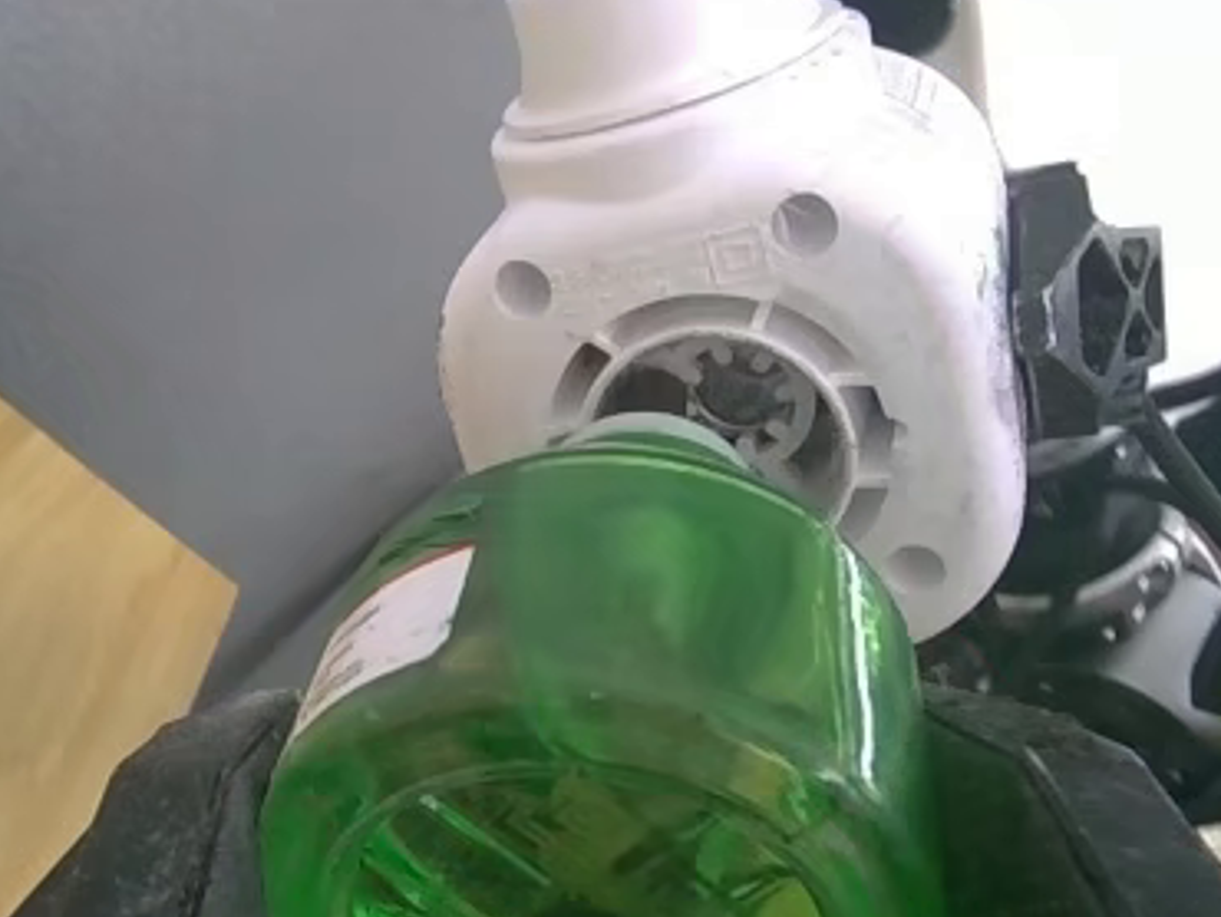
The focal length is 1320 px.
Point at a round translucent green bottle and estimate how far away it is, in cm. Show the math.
Location: (598, 832)
Edge pixels: (264, 823), (921, 759)
Apparent size = √((921 - 264)² + (823 - 759)²) = 660 px
Physical size ≈ 4.0 cm
Distance from the camera = focal length × physical size / apparent size = 1320 × 4.0 / 660 = 8.0 cm
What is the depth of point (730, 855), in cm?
7.6
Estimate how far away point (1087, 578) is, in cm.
29.3
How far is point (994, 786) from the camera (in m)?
0.076
